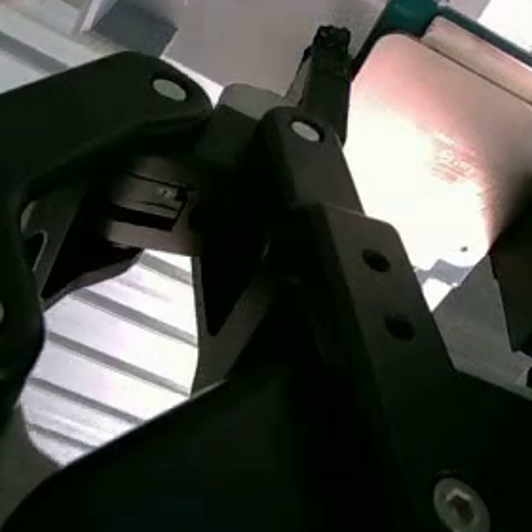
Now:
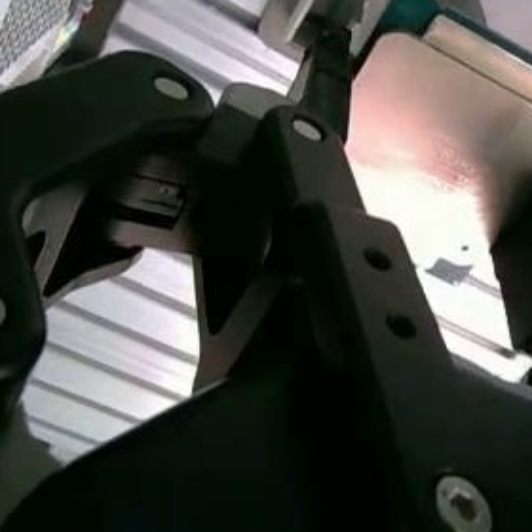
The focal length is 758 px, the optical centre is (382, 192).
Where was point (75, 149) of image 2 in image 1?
on the gripper
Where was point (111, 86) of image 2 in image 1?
on the gripper
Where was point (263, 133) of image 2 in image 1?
on the gripper
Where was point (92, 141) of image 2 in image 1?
on the gripper
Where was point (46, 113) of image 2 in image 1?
on the gripper
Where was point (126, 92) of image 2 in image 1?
on the gripper
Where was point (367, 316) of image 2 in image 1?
on the gripper
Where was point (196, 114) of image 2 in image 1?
on the gripper
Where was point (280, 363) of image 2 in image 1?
on the gripper
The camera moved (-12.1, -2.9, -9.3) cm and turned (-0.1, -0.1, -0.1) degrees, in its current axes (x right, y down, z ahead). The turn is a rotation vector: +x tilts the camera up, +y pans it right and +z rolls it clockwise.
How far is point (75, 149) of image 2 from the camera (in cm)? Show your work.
In image 1: it moves with the camera, so can't triangulate
Depth ~ 8.7 cm
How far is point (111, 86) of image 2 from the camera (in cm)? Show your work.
In image 1: it moves with the camera, so can't triangulate
Depth ~ 10.0 cm
